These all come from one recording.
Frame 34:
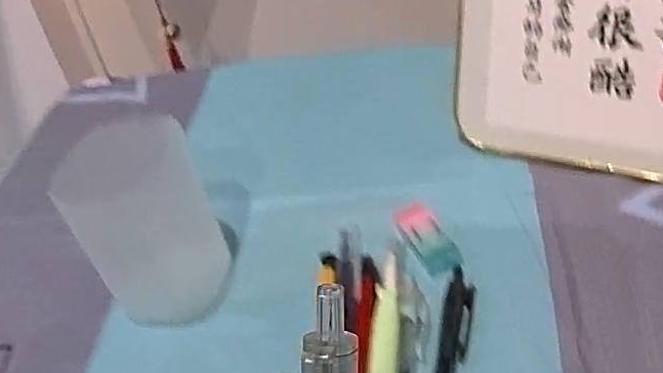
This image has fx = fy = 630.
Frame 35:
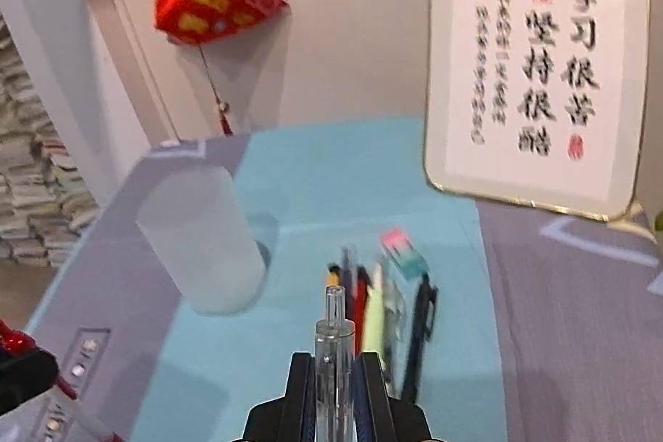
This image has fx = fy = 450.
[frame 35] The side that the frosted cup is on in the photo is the left.
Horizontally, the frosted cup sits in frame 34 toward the left.
